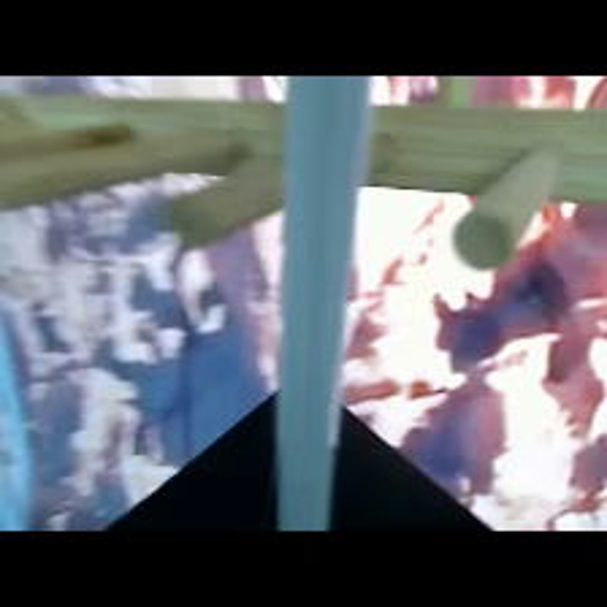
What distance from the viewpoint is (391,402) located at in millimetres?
216

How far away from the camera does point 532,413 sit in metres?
0.20

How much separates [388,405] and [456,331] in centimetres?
3.5

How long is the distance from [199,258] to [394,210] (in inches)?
3.03

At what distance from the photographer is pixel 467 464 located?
0.21 meters

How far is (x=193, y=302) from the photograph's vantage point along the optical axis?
0.24 meters

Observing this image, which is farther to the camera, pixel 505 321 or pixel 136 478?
pixel 136 478

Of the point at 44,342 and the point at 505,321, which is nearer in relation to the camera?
the point at 505,321

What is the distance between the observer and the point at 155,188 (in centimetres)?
23.9

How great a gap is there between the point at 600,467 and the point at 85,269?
200mm

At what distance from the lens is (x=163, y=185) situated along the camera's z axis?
0.24 metres

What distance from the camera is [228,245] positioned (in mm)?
231

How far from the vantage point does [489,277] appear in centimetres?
19.1

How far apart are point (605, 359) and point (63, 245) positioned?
20.5 cm

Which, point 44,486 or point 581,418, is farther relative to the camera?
point 44,486

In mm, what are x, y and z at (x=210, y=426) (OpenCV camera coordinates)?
(-29, 45, 258)

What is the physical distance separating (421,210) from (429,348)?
4.4cm

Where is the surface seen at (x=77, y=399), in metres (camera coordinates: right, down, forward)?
(-0.092, 0.038, 0.290)

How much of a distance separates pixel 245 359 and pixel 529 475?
0.10m

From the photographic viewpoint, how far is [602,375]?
0.601 feet

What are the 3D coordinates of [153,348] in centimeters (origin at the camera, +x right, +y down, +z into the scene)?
(-5.2, 1.4, 26.1)
